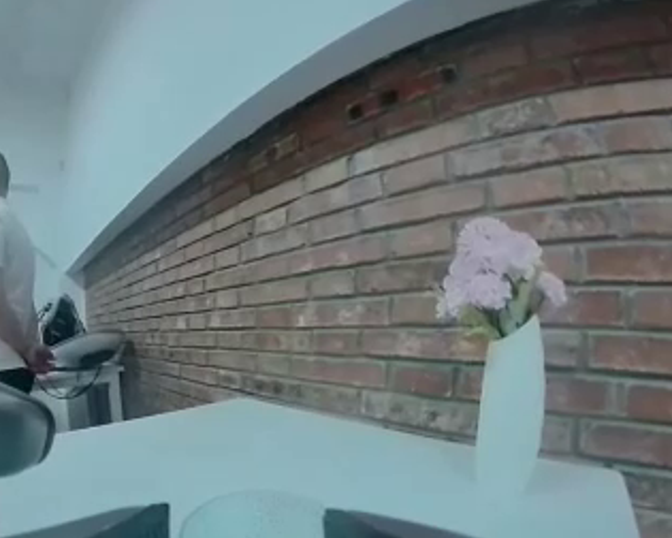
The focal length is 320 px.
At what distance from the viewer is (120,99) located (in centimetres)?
124.1

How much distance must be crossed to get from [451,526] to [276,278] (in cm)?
62.3

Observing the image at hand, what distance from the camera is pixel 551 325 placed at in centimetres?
44.5

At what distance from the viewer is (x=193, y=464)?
1.215 feet

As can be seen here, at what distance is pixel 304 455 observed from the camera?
43.1cm

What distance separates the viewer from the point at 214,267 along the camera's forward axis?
0.932 m

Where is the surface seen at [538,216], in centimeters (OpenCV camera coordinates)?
(29.9, -8.7, 47.8)

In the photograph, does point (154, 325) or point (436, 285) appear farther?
point (154, 325)

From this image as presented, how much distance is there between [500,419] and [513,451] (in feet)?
0.126

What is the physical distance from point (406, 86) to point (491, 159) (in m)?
0.222

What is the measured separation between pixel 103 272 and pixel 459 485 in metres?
2.082

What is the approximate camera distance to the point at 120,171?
45.33 inches

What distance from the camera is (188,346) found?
0.993 meters

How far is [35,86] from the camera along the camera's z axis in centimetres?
195.6

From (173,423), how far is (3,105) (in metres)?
3.069

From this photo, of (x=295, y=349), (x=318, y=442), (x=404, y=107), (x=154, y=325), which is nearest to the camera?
(x=318, y=442)

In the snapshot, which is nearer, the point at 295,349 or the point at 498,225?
the point at 498,225

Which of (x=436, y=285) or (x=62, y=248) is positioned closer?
(x=436, y=285)

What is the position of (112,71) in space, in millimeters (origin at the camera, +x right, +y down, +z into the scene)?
(-1067, -1117, 1394)

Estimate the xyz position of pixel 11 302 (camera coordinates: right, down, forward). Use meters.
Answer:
(-1.009, 0.038, 0.710)

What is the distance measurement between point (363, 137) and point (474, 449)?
595 millimetres

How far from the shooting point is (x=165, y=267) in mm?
1142

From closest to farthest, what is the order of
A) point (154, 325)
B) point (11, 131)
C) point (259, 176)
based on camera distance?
point (259, 176) → point (154, 325) → point (11, 131)
